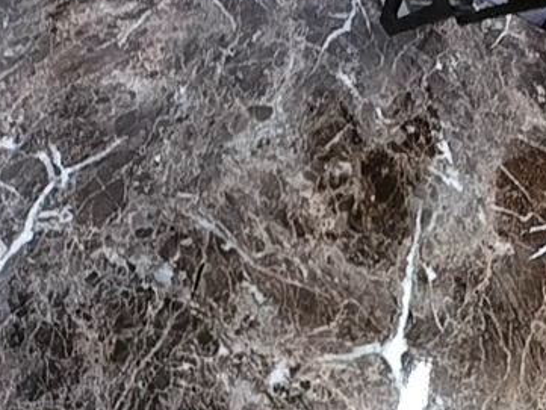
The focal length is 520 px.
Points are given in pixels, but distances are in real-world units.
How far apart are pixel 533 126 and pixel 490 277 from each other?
16.7cm

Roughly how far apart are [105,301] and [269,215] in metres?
0.108

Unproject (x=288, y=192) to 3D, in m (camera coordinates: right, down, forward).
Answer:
(0.009, -0.007, 0.318)

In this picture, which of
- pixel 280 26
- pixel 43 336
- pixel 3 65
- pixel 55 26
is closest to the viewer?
pixel 43 336

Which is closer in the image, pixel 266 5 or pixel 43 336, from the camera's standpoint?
pixel 43 336

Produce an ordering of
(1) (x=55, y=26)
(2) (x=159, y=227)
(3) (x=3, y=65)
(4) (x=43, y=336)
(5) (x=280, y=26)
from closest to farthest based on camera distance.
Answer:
(4) (x=43, y=336), (2) (x=159, y=227), (3) (x=3, y=65), (1) (x=55, y=26), (5) (x=280, y=26)

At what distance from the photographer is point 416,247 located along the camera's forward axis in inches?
12.32

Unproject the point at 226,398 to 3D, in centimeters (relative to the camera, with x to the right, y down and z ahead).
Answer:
(-2.4, 9.6, 24.6)

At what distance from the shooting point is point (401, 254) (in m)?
0.308

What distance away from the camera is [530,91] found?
1.404 ft

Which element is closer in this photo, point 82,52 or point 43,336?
point 43,336

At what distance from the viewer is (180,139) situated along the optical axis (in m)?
0.325

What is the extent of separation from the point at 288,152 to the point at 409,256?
10.2 cm

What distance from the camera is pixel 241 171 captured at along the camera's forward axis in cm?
32.0

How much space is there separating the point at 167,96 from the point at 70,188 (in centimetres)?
9.4

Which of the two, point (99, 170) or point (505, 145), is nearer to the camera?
point (99, 170)

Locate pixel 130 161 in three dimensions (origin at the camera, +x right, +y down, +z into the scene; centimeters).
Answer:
(-8.7, -2.7, 31.0)

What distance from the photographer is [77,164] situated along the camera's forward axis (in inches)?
11.90

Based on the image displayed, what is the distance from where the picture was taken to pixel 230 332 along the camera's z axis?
265mm

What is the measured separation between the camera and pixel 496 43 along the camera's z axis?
1.504 ft

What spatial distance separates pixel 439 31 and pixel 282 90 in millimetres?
186

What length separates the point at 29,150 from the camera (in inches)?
11.85

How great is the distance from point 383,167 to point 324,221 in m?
0.064
